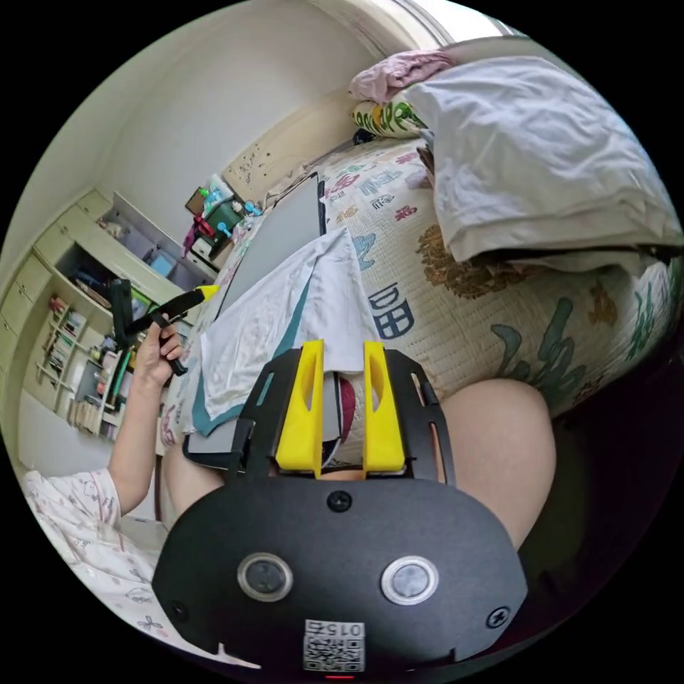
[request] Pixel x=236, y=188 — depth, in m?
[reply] 2.139
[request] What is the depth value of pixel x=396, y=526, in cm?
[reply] 3.8
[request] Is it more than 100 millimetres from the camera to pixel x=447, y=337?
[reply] Yes.
